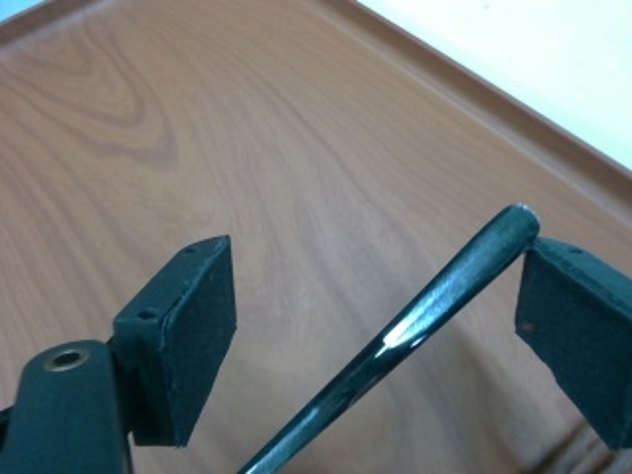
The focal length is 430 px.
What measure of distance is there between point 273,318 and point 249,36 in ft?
0.533

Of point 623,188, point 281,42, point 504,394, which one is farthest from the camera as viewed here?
point 281,42

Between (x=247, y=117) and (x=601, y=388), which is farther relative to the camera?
(x=247, y=117)

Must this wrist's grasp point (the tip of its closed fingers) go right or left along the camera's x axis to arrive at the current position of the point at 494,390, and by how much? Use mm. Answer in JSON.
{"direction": "right", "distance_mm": 40}

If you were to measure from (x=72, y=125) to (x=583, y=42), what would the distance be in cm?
25.4

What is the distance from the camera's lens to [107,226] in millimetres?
182

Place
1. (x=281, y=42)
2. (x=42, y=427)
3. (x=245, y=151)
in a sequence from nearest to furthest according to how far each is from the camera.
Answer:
(x=42, y=427) < (x=245, y=151) < (x=281, y=42)

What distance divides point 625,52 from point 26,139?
0.291m

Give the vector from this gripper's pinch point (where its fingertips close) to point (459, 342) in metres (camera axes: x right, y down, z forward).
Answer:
(0.032, 0.028, 0.025)

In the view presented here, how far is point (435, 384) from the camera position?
0.431 ft

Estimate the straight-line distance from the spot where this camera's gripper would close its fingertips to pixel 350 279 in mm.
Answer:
43

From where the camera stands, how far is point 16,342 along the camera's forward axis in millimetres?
161

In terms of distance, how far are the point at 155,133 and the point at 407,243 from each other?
131 mm

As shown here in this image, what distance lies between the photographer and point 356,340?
0.142 meters

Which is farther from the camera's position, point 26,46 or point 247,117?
point 26,46

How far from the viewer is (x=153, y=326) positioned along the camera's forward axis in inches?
2.64

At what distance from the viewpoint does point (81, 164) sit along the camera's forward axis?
20.3cm

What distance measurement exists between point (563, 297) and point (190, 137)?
0.562ft

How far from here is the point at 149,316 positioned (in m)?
0.070

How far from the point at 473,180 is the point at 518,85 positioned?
62 mm

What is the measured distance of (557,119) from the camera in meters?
0.179

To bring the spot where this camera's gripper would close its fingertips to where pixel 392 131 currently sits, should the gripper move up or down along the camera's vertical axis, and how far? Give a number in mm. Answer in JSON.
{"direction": "up", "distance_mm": 53}

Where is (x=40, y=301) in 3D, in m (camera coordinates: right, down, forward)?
(-0.105, 0.025, 0.169)

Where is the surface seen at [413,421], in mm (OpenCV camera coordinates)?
(29, 55, 127)

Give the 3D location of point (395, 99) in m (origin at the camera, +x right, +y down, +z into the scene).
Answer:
(0.037, -0.063, 0.195)

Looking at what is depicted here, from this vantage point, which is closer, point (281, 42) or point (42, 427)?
point (42, 427)

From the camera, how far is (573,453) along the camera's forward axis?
0.116 m
